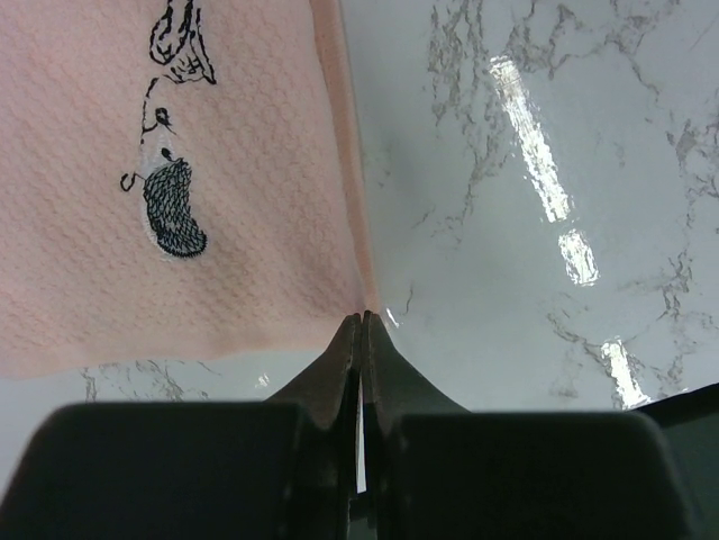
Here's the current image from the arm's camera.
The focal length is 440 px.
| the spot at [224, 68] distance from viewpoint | 13 cm |
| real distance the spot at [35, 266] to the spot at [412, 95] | 15 cm |
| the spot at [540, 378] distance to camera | 17 cm |
